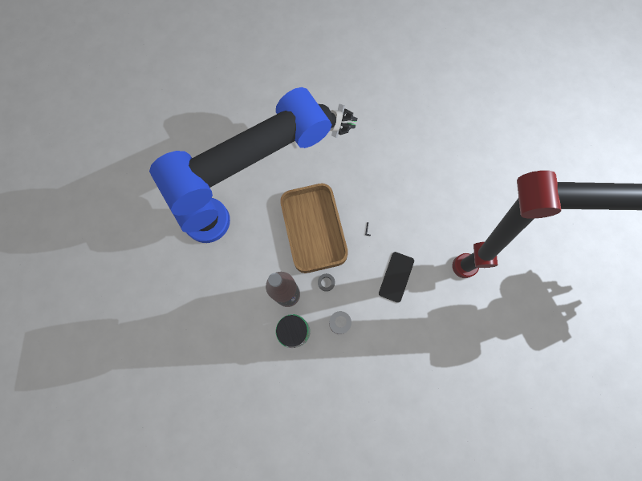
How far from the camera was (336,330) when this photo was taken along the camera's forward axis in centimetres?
107.1

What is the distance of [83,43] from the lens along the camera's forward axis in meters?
1.432

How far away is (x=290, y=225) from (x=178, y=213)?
0.370 m

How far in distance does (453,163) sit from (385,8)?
2.115 ft

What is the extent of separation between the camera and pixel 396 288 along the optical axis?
3.896ft

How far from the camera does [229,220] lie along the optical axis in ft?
4.103

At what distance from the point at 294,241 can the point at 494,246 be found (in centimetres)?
58.8

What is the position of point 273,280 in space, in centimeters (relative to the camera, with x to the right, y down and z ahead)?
(-10.9, 9.0, 90.5)

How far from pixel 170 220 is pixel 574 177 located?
1.299 meters

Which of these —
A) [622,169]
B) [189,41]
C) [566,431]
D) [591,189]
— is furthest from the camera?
[189,41]

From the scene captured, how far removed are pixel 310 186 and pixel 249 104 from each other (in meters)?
0.385

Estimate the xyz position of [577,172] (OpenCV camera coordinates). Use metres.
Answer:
(0.824, -0.218, 1.276)

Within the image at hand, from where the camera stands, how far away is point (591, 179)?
127.0 cm

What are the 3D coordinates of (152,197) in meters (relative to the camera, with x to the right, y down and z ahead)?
(-0.542, -0.139, 1.281)

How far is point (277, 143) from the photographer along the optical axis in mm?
1030

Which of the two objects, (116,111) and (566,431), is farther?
(116,111)

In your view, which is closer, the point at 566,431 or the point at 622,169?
the point at 566,431

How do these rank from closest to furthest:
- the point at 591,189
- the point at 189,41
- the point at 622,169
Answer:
the point at 591,189 < the point at 622,169 < the point at 189,41

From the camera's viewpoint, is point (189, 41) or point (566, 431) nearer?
point (566, 431)

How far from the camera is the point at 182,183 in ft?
3.034

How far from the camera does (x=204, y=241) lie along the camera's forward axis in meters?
1.219

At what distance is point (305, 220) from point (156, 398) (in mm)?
672

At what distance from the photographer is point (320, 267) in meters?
1.174
